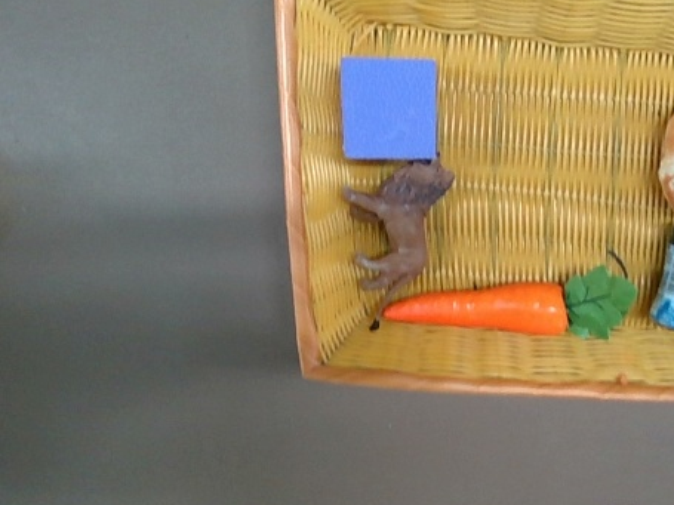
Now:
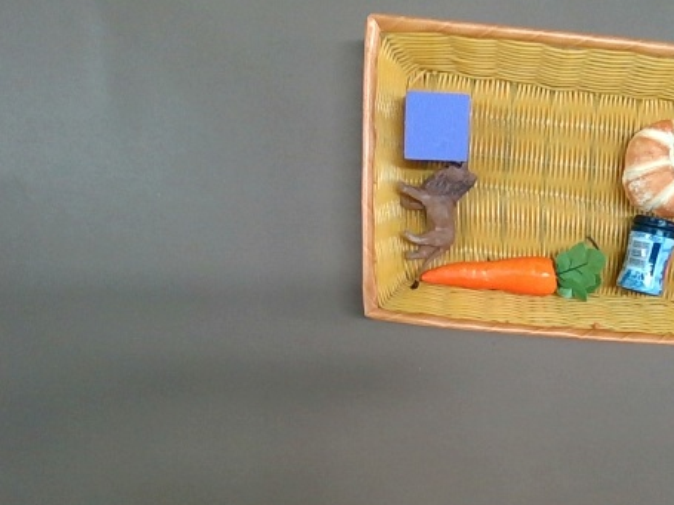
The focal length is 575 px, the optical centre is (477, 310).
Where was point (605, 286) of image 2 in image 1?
[633, 316]
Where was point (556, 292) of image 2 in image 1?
[567, 330]
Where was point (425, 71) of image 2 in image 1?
[376, 25]
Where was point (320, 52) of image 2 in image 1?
[227, 1]
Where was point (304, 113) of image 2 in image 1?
[211, 90]
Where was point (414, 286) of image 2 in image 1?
[373, 326]
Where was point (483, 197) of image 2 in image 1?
[465, 201]
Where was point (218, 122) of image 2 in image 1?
[92, 106]
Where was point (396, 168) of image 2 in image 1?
[339, 165]
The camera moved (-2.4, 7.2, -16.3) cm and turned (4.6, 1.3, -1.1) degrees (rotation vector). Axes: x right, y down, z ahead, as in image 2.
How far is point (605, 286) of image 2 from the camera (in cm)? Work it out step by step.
Same point in image 1: (633, 316)
Lens distortion: small
Without the rotation = (633, 316) rotated by (-4.6, -1.3, 1.1) degrees = (619, 365)
Shift in y = 365 - 286 = 79 px
Pixels from centre = 365 - 310 = 55 px
Depth = (focal length * move down - pixels from centre * move ahead) / shift = (575 * 7.2 - 55 * (-16.3)) / 79 = (4140 - (-896.5)) / 79 = 5036.5 / 79 = 63.8 cm
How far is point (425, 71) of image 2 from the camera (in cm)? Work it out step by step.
Same point in image 1: (376, 25)
Lens distortion: small
Without the rotation = (376, 25) rotated by (-4.6, -1.3, 1.1) degrees = (371, 77)
Shift in x = 371 - 425 = -54 px
Pixels from centre = 371 - 477 = -106 px
Depth = (focal length * move right - pixels from centre * move ahead) / shift = (575 * (-2.4) - (-106) * (-16.3)) / (-54) = (-1380 - 1727.8) / (-54) = -3107.8 / (-54) = 57.6 cm
